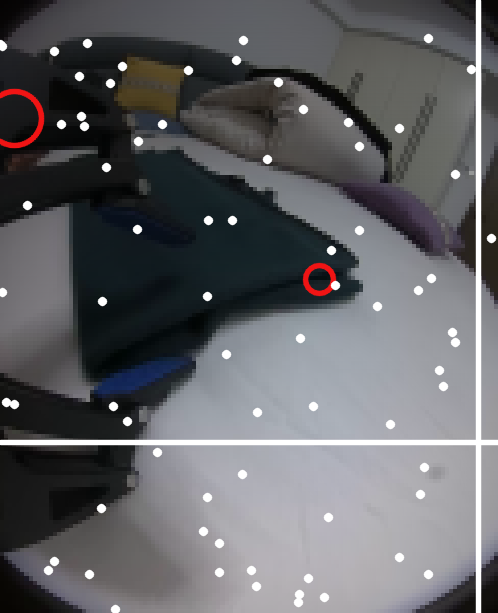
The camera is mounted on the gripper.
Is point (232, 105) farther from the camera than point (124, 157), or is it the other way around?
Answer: point (232, 105)
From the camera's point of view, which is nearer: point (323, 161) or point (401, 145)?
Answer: point (323, 161)
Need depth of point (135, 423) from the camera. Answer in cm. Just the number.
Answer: 6.6
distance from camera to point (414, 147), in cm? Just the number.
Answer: 155.7
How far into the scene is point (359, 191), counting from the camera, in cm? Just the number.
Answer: 64.3
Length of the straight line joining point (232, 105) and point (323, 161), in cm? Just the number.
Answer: 49.3
